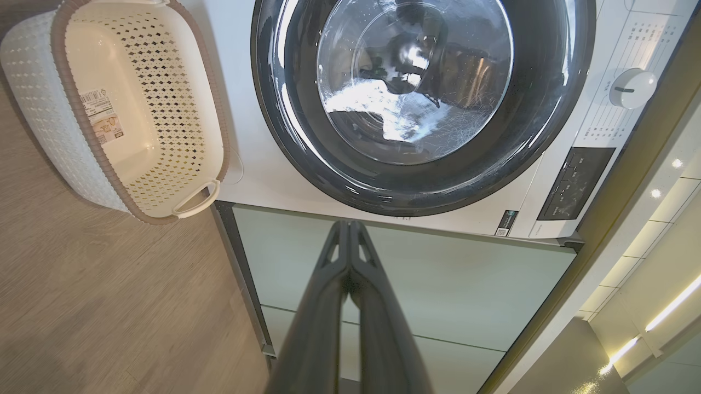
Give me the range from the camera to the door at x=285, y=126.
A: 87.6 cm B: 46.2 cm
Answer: B: 46.2 cm
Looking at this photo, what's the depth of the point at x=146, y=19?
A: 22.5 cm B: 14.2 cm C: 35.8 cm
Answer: C: 35.8 cm
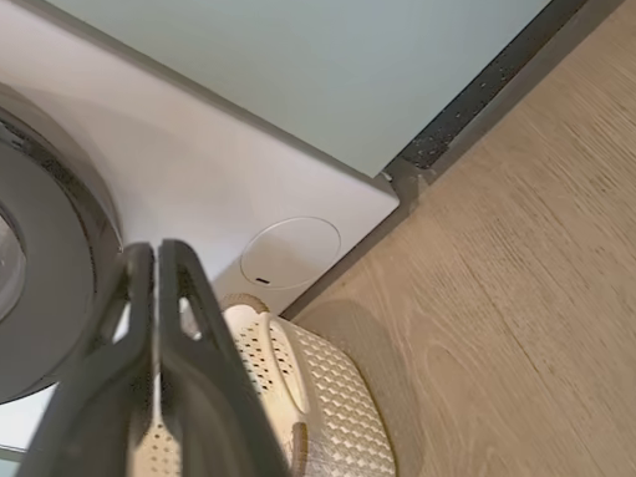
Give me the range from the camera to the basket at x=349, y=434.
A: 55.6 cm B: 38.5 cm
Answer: A: 55.6 cm
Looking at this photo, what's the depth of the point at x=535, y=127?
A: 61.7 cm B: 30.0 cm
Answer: A: 61.7 cm
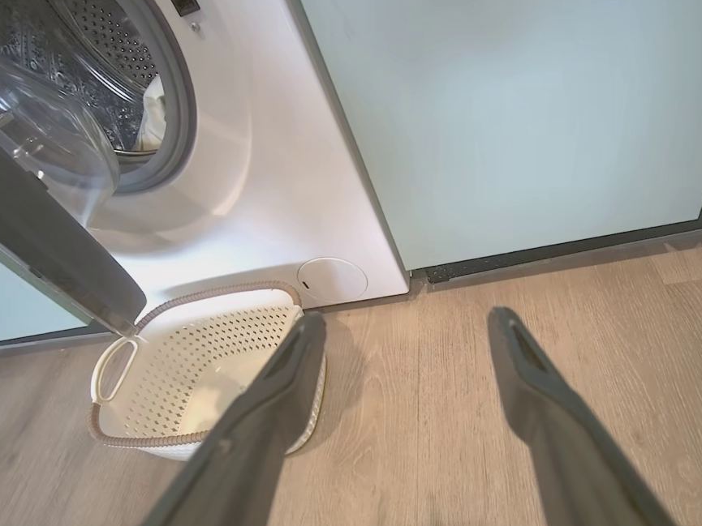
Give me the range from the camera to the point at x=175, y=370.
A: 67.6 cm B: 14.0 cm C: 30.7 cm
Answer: A: 67.6 cm
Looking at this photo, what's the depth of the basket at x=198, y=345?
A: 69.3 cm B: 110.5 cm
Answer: A: 69.3 cm
